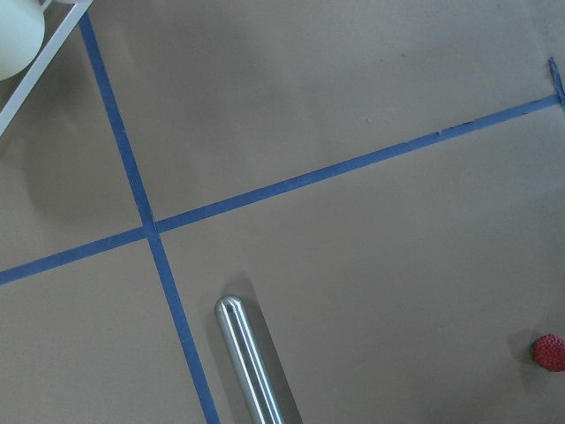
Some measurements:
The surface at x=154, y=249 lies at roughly 33 centimeters from the camera.
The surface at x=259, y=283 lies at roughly 34 centimeters from the camera.
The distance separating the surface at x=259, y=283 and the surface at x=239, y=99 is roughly 16 centimeters.
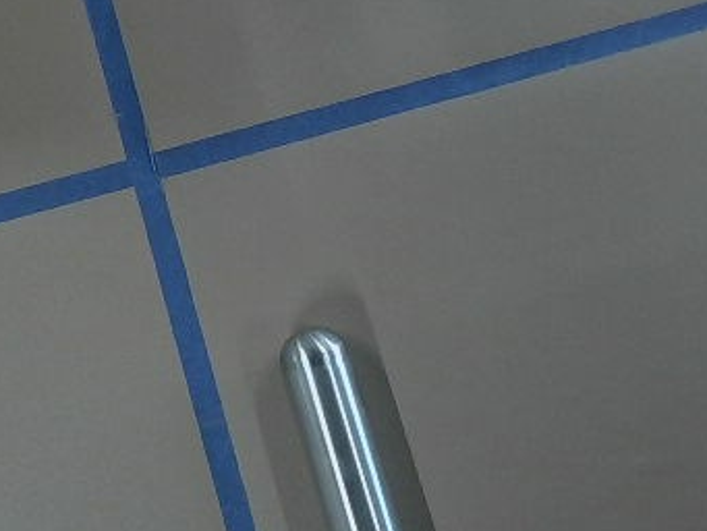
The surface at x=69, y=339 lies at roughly 34 centimeters from the camera.
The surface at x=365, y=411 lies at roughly 35 centimeters from the camera.
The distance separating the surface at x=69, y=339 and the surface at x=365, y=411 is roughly 11 centimeters.
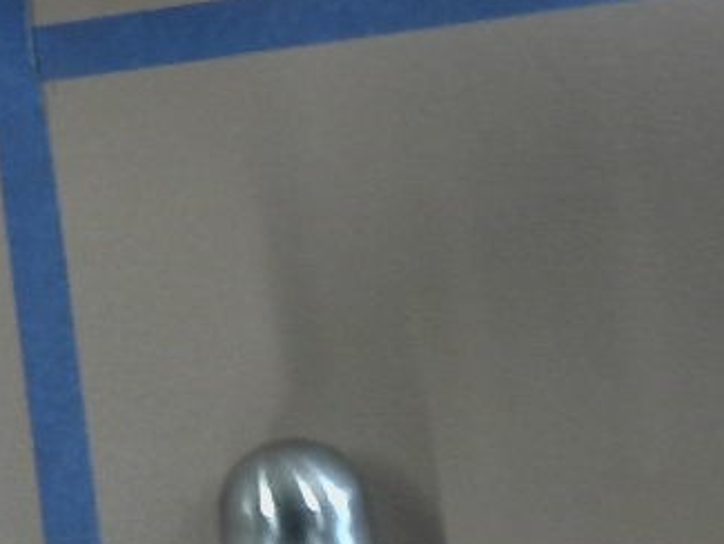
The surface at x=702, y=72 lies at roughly 17 centimeters from the camera.
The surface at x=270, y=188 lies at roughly 18 centimeters from the camera.
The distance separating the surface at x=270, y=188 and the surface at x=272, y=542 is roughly 6 centimeters.
